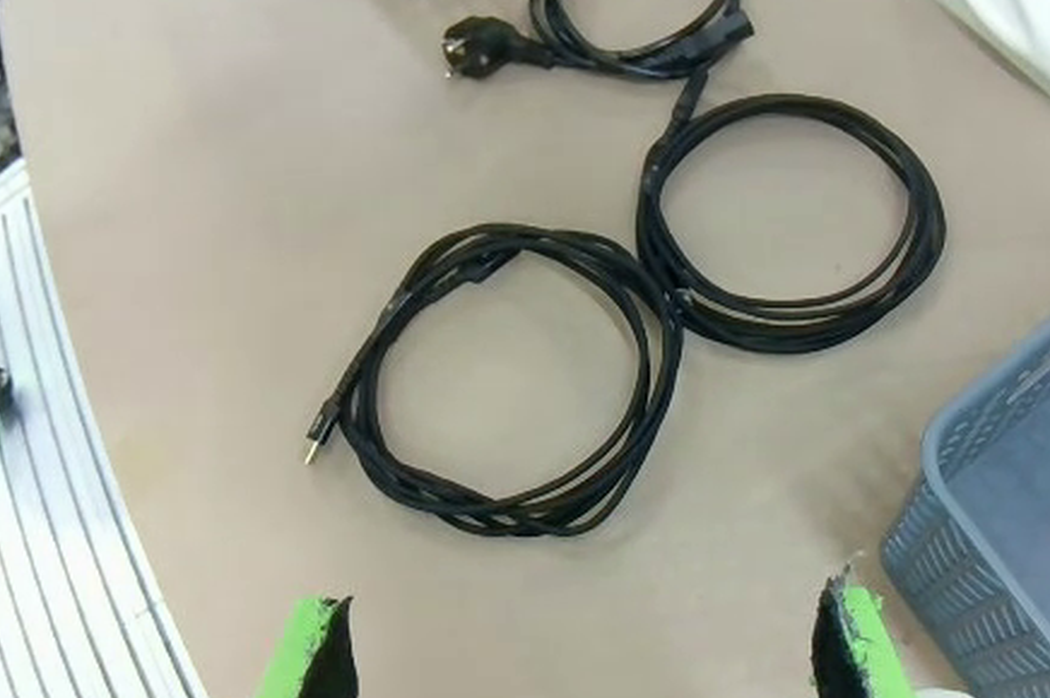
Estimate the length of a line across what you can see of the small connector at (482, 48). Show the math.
Actual size: about 6.3 cm
Edge pixels: (444, 48), (545, 48)
Apparent size = 545 - 444 = 101 px
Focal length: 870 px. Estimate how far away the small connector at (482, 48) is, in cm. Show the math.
Depth = focal length * actual size / apparent size = 870 * 6.3 / 101 = 54.3 cm
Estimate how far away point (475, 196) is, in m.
0.492
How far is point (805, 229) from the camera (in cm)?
46.1
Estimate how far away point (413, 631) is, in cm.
39.1
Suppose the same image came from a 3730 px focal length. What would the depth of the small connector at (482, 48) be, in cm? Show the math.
Depth = focal length * actual size / apparent size = 3730 * 6.3 / 101 = 232.7 cm
